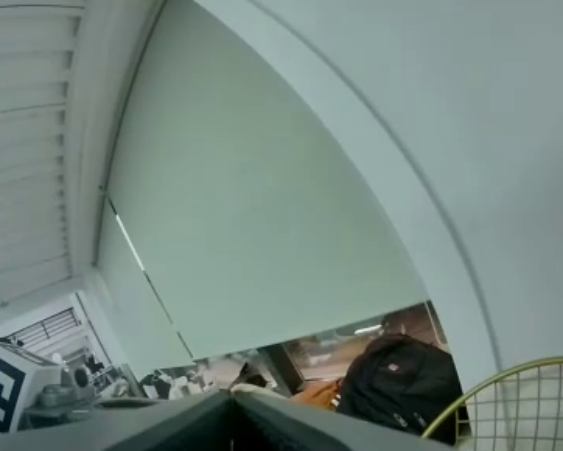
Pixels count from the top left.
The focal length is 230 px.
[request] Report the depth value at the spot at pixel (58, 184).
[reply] 178.1 centimeters
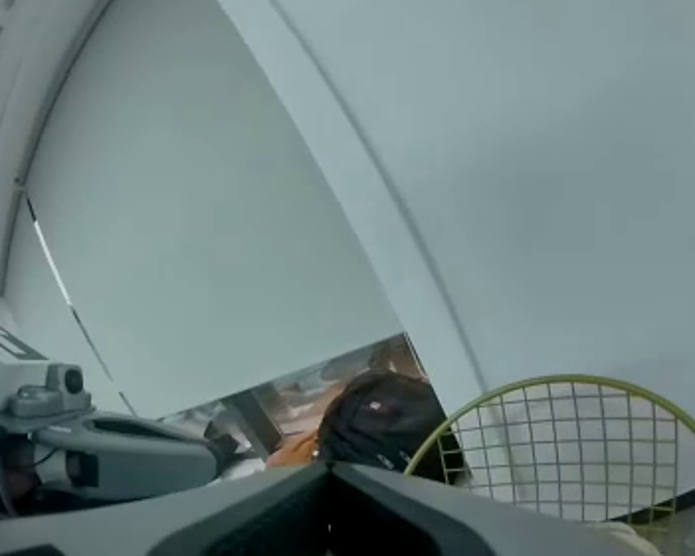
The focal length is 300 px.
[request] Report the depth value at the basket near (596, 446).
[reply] 49.5 centimeters
